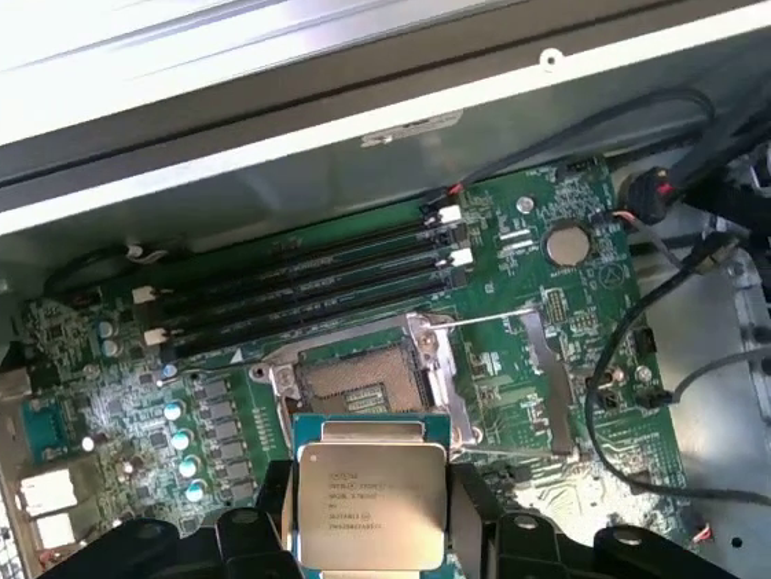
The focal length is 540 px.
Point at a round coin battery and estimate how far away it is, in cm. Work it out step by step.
Location: (564, 245)
Edge pixels: (551, 261), (585, 227)
Size in the image = sqrt((585 - 551)**2 + (261 - 227)**2) = 48 px
True size ~ 2.3 cm
Depth = focal length * true size / size in the image = 540 * 2.3 / 48 = 25.9 cm
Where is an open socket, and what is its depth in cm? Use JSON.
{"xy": [367, 378], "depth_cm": 26.4}
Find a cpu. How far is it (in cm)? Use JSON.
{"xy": [370, 505], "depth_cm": 13.6}
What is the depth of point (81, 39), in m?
0.294
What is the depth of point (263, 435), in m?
0.272
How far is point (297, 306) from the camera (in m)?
0.269
